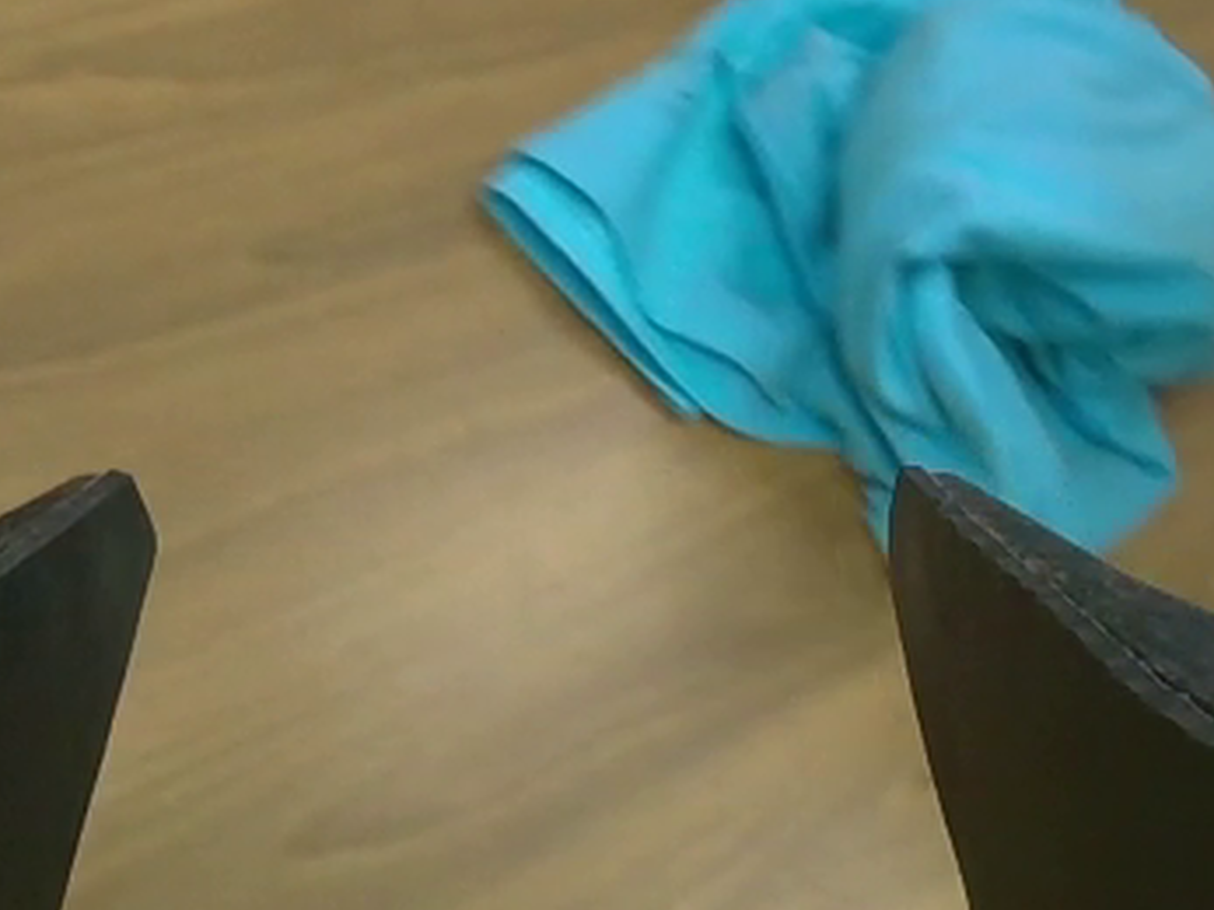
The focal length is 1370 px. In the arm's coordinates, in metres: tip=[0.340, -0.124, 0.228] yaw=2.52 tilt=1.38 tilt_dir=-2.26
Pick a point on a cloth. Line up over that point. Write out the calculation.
Cloth: at (921, 215)
Spot straight below the gripper: (270, 804)
Gap right in the picture ≈ 0.146 m
Gap up in the picture ≈ 0.143 m
Picture right, in the arm's axes = (cos(yaw), sin(yaw)) = (cos(2.52), sin(2.52)) = (-0.813, 0.582)
Picture up, in the arm's axes = (-sin(yaw), cos(yaw)) = (-0.582, -0.813)
Move = gap right · picture right + gap up · picture up = 0.146 · (-0.813, 0.582) + 0.143 · (-0.582, -0.813) = (-0.202, -0.031) m
Goal = tip + move = (0.340, -0.124) + (-0.202, -0.031) = (0.138, -0.155) m
Distance to move = √((-0.202)² + (-0.031)²) = 0.204 m
Lined up before the move (within 0.02 m)? 0.204 ≥ 0.02, so no
